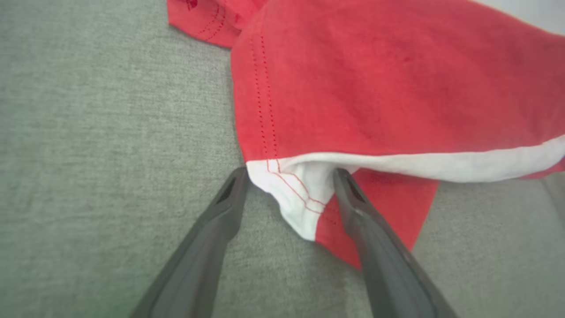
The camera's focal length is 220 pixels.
Say the depth of point (456, 206).
(1) 14.4 centimeters
(2) 6.2 centimeters
(3) 9.5 centimeters
(4) 21.8 centimeters
1
Please compute the straight-line distance between point (260, 153) and point (133, 303).
(1) 2.7 centimeters
(2) 7.0 centimeters
(3) 11.2 centimeters
(4) 4.4 centimeters
2
How far from the camera would you say point (324, 291) is?
(1) 8.9 centimeters
(2) 4.5 centimeters
1
Compared with point (133, 303), is point (260, 153) farther from the camera?
(1) Yes
(2) No
1
